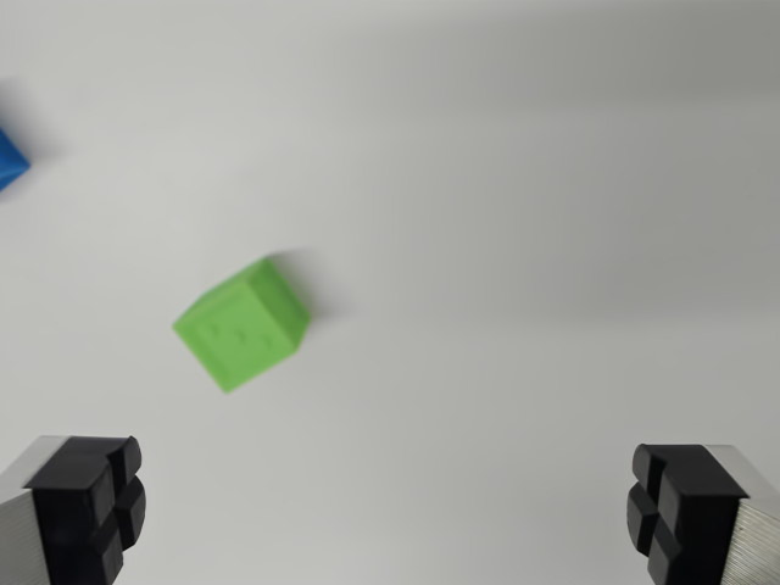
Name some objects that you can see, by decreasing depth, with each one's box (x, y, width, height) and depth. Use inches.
- blue block: [0, 129, 30, 61], 14.7 in
- green block: [173, 258, 137, 134], 14.2 in

